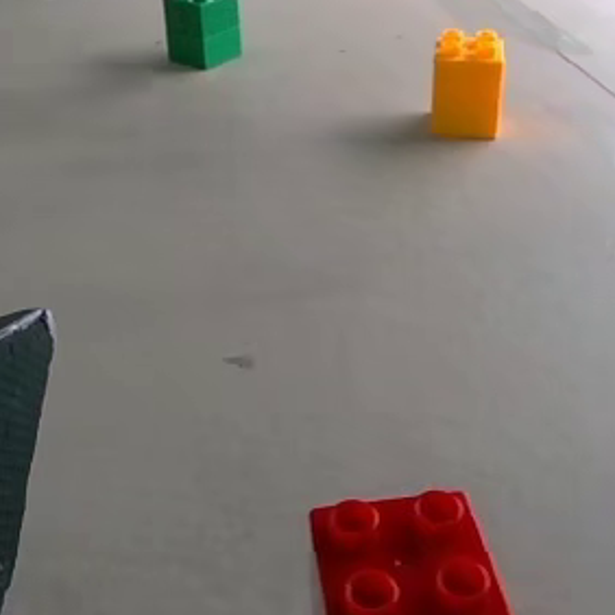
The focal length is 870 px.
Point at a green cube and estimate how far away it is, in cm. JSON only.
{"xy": [201, 35], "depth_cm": 46.5}
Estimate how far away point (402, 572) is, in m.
0.146
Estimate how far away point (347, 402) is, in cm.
23.9
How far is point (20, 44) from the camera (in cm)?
53.5
